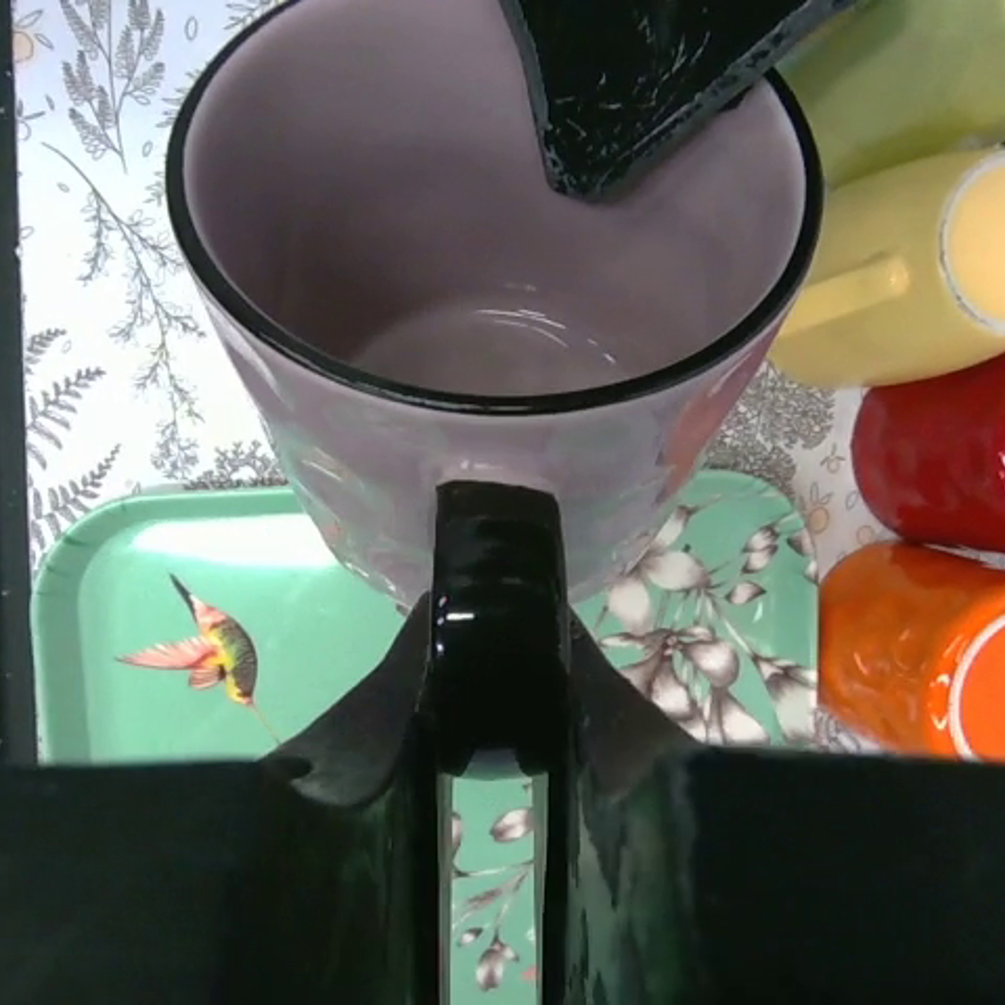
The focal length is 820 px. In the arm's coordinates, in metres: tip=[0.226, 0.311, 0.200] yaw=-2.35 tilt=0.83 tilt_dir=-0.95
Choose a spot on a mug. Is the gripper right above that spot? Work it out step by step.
Mug: at (951, 256)
Spot straight below the gripper: (416, 536)
Error right in the image ≈ 0.155 m
Error up in the image ≈ 0.090 m
Image right, in the arm's axes = (cos(yaw), sin(yaw)) = (cos(-2.35), sin(-2.35)) = (-0.703, -0.711)
Image up, in the arm's axes = (-sin(yaw), cos(yaw)) = (0.711, -0.703)
Move = error right × image right + error up × image up = 0.155 × (-0.703, -0.711) + 0.090 × (0.711, -0.703) = (-0.045, -0.173) m
Goal = tip + move = (0.226, 0.311) + (-0.045, -0.173) = (0.181, 0.138) m
Distance to move = √((-0.045)² + (-0.173)²) = 0.179 m
Lined up (within 0.02 m)? 0.179 ≥ 0.02, so no
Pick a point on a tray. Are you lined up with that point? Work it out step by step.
Tray: at (185, 606)
Spot straight below the gripper: (416, 536)
Error right in the image ≈ -0.091 m
Error up in the image ≈ -0.025 m
Image right, in the arm's axes = (cos(yaw), sin(yaw)) = (cos(-2.35), sin(-2.35)) = (-0.703, -0.711)
Image up, in the arm's axes = (-sin(yaw), cos(yaw)) = (0.711, -0.703)
Move = error right × image right + error up × image up = -0.091 × (-0.703, -0.711) + (-0.025) × (0.711, -0.703) = (0.046, 0.082) m
Goal = tip + move = (0.226, 0.311) + (0.046, 0.082) = (0.272, 0.393) m
Distance to move = √(0.046² + 0.082²) = 0.094 m
Lined up (within 0.02 m)? 0.094 ≥ 0.02, so no
